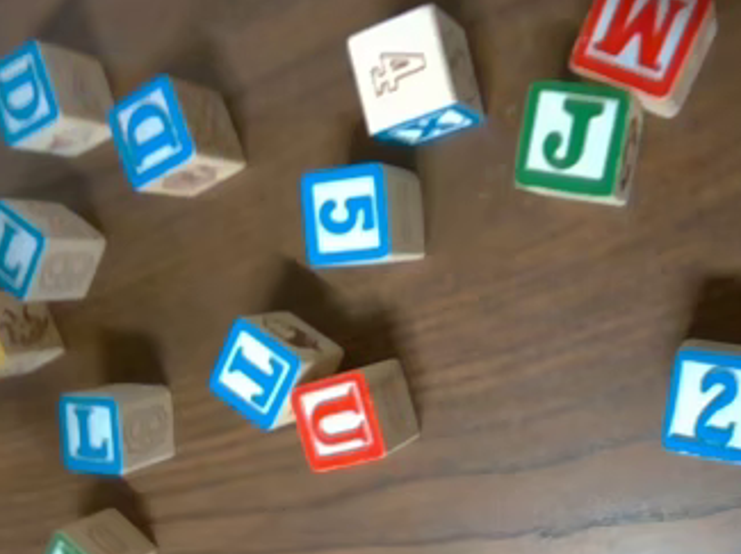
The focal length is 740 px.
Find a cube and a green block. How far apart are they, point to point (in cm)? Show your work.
Cube: at (411, 51), depth ≈ 22.1 cm
Green block: at (582, 117), depth ≈ 20.8 cm
Offset in the image plane ≈ 5.5 cm
Depth offset = 22.1 - 20.8 = 1.3 cm
Straight-line distance = √(offset in the image plane² + depth offset²) = √(5.5² + 1.3²) = 5.7 cm
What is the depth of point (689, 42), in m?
0.196
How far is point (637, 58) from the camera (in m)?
0.200
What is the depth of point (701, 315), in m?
0.235
